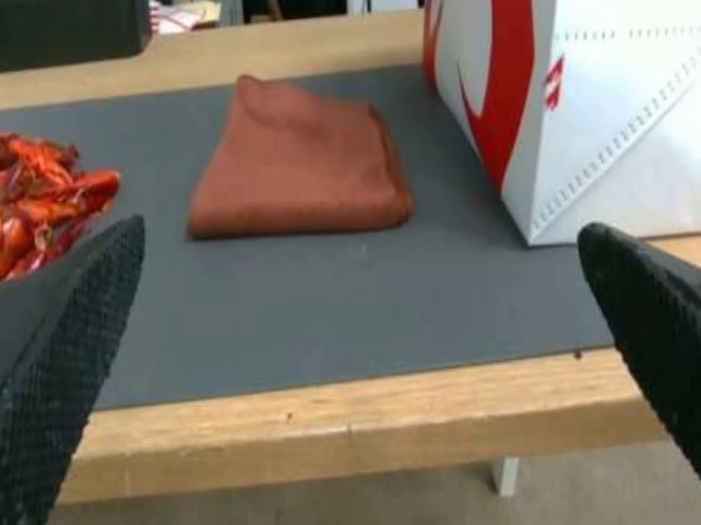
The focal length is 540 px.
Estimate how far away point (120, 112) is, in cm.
56.4
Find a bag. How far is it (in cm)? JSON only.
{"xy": [619, 12], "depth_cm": 27.7}
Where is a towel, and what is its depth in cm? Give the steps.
Position in the image: (296, 167)
Endpoints: (211, 157), (393, 148)
Apparent size = √((393 − 211)² + (157 − 148)²) = 182 px
True size ≈ 13.8 cm
Depth = focal length × true size ÷ apparent size = 540 × 13.8 ÷ 182 = 40.9 cm
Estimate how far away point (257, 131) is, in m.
0.435
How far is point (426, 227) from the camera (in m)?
0.352
